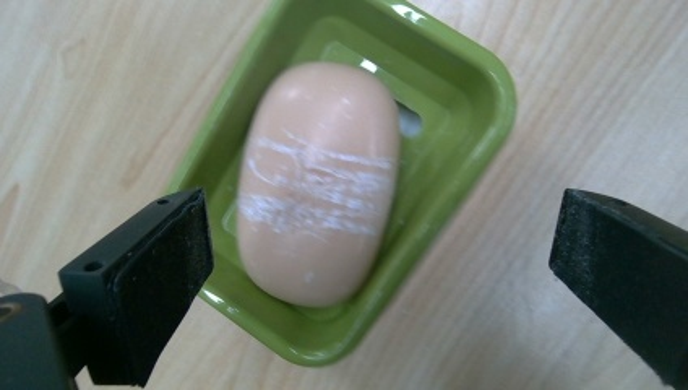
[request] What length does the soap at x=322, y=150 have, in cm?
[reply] about 8.6 centimeters
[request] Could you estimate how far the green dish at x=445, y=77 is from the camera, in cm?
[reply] about 12.0 centimeters
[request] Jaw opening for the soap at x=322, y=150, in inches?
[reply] about 2.1 inches
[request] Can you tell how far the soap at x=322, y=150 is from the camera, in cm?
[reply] about 11.4 centimeters
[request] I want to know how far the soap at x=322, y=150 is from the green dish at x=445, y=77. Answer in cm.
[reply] about 5.0 centimeters
